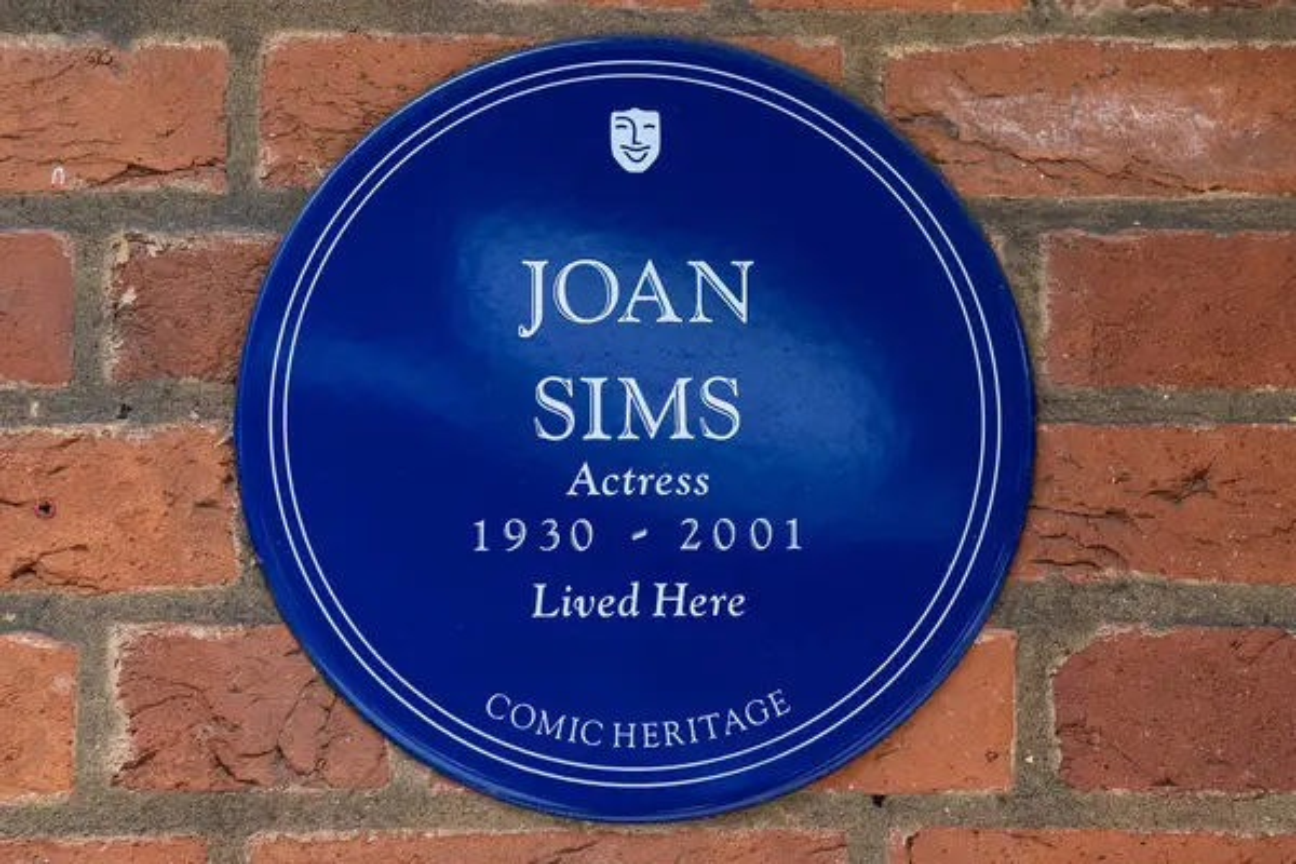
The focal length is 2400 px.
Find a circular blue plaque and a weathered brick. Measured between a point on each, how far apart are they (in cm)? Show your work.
Circular blue plaque: at (638, 428), depth ~ 89.0 cm
Weathered brick: at (396, 83), depth ~ 89.5 cm
Gap across the image ~ 15.7 cm
Depth gap = 89.5 - 89.0 = 0.5 cm
Straight-line distance = sqrt(gap across the image**2 + depth gap**2) = sqrt(15.7**2 + 0.5**2) = 15.7 cm
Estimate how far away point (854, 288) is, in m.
0.89
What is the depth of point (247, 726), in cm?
88.8
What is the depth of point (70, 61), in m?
0.89
